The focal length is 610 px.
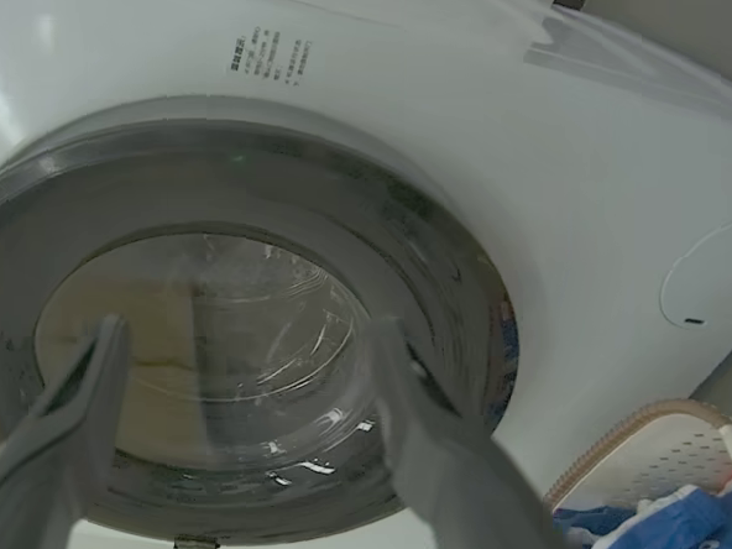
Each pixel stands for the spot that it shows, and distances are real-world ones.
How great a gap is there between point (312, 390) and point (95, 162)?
0.336 metres

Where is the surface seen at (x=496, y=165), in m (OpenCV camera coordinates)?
(0.088, -0.076, 0.458)

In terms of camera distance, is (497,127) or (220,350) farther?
(220,350)

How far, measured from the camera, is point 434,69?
0.411m

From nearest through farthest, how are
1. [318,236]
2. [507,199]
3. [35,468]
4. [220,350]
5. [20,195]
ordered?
[35,468]
[20,195]
[318,236]
[507,199]
[220,350]

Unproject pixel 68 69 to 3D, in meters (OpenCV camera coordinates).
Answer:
(-0.188, -0.132, 0.365)

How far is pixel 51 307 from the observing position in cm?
44.3

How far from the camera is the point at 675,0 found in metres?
0.823

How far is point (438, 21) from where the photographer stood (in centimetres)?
44.7

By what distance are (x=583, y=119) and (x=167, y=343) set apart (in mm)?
378

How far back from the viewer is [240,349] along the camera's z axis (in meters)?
0.564

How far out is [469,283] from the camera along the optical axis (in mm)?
443

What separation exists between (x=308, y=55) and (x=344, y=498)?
1.384 feet

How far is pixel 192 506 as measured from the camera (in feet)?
1.989

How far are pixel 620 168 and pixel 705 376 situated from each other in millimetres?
259

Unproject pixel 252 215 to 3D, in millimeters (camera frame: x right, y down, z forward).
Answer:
(-76, -39, 401)

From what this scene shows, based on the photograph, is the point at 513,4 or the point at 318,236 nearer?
the point at 318,236

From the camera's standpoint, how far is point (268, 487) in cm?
61.1

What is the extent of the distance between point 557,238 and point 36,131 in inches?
15.28

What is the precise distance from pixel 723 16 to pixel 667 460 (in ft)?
1.618

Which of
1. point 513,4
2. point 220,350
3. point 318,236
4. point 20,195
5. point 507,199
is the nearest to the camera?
point 20,195

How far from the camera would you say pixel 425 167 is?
1.470 ft

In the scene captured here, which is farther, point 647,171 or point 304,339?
point 304,339
